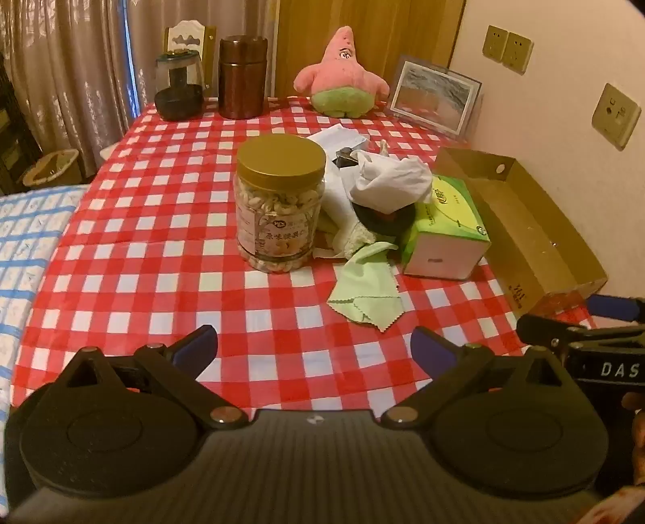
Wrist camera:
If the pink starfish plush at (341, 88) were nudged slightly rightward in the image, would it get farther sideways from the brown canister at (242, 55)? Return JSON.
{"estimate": "yes"}

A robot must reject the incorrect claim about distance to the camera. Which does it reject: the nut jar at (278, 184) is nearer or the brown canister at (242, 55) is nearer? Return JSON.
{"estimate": "the brown canister is nearer"}

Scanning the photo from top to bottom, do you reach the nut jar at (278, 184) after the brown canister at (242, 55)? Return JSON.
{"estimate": "yes"}

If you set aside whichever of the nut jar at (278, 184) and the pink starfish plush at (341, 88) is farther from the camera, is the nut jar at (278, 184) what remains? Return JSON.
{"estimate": "yes"}

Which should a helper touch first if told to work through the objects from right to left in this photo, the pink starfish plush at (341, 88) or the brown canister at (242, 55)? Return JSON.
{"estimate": "the pink starfish plush"}

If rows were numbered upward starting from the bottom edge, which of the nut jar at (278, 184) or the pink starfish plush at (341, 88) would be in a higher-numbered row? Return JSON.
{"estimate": "the pink starfish plush"}

